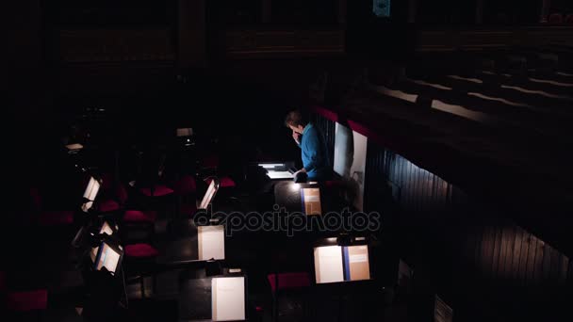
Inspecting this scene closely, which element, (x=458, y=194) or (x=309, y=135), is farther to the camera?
(x=309, y=135)

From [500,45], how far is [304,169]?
315 inches

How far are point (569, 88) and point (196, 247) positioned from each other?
5.48 m

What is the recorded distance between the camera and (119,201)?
10828 mm

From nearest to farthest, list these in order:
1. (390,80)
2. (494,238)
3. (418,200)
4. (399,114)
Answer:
(494,238) → (418,200) → (399,114) → (390,80)

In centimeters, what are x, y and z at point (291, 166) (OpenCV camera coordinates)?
(9, 9, 1063)

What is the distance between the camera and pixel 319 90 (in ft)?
37.3

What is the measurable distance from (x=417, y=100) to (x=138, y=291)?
5008mm

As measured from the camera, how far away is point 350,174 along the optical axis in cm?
1060

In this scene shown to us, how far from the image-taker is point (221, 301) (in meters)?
5.79

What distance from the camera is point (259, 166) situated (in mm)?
10750

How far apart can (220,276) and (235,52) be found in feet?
31.8

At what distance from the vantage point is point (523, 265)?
17.4ft

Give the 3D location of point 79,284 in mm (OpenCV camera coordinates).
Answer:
(-3107, 1862, 9023)

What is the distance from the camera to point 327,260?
21.1 feet

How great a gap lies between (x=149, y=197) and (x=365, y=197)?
175 inches

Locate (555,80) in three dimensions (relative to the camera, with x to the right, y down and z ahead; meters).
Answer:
(4.10, -1.23, 9.16)

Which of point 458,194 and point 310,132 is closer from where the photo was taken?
point 458,194

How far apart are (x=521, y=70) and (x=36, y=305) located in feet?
27.3

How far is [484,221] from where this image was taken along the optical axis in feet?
19.7

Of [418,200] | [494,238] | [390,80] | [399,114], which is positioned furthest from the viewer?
[390,80]

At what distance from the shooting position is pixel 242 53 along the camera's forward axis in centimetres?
1473

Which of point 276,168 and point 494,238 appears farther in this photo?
point 276,168
